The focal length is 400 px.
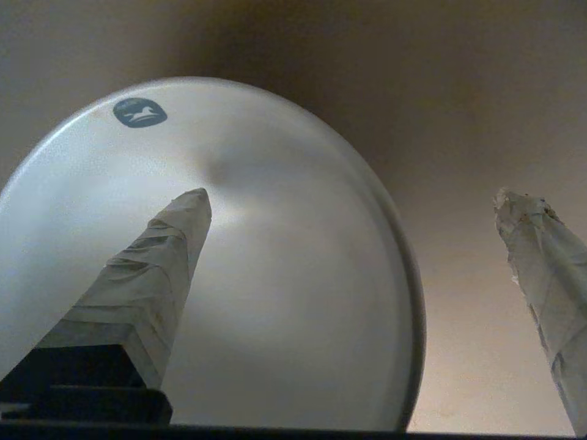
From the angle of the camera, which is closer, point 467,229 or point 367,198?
point 367,198

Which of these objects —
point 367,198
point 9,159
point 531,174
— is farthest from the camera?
point 9,159

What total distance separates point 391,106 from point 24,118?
16.1 cm

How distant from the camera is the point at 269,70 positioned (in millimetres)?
163

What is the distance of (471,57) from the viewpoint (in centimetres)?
14.4

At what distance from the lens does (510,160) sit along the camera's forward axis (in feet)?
0.456

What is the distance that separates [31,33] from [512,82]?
205 mm

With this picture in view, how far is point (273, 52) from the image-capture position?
0.534 ft

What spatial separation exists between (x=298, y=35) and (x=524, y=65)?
0.288ft

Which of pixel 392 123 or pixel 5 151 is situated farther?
pixel 5 151

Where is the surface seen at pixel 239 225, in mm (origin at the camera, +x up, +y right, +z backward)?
(-2, -19, -141)

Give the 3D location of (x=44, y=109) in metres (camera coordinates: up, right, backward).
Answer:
(0.049, -0.109, -0.182)

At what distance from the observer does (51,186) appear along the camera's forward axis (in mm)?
118

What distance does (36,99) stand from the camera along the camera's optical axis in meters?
0.183

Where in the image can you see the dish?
(275, 293)

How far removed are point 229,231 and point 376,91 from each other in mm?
78

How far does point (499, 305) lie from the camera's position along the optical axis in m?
0.138

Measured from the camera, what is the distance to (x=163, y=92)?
10.6 cm
